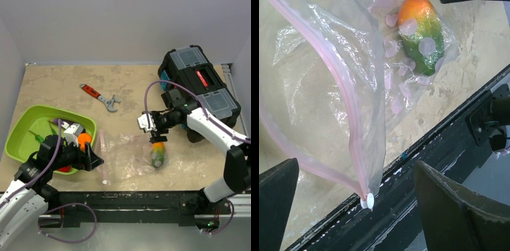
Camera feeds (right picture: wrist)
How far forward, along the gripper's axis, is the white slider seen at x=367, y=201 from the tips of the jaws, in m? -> 0.016 meters
